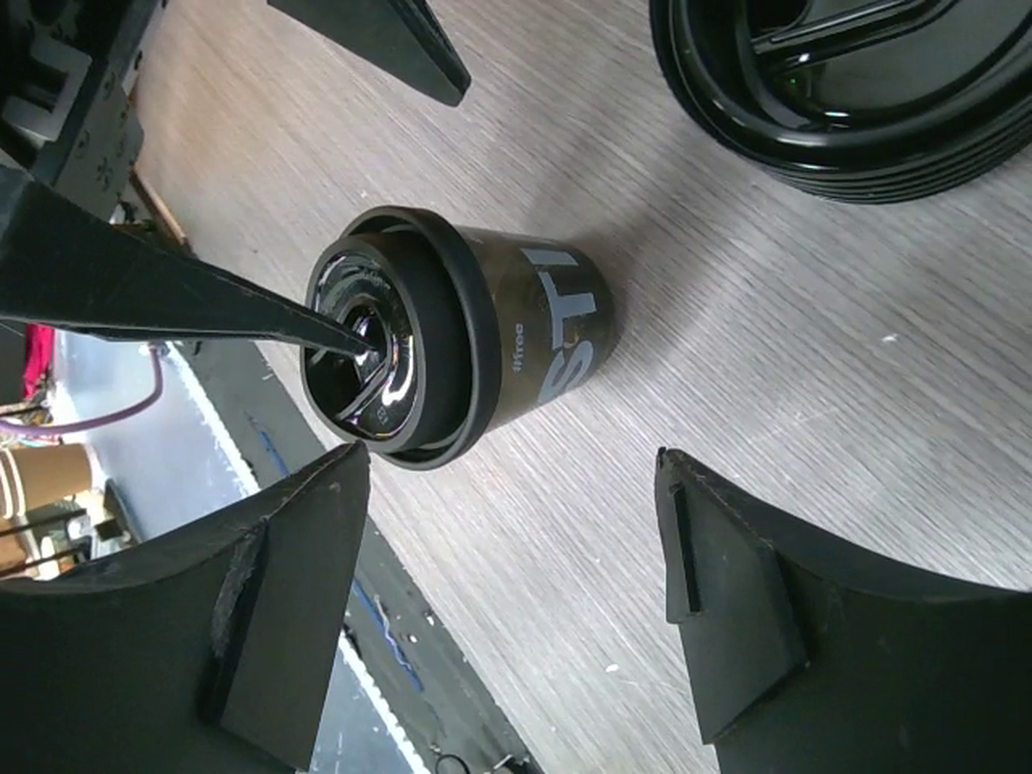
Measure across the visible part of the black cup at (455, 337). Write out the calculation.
Actual size: about 7.8 cm
Opposite edges: (424, 468), (482, 231)
Size in pixels = sqrt((482 - 424)^2 + (468 - 231)^2) = 244 px
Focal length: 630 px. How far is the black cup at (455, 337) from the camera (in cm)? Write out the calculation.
Distance = focal length * actual size / size in pixels = 630 * 7.8 / 244 = 20.1 cm
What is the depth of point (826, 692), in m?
0.07
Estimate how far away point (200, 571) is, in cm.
7.4
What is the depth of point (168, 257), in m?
0.13
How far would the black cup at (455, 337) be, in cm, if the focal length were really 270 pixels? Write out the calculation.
Distance = focal length * actual size / size in pixels = 270 * 7.8 / 244 = 8.6 cm
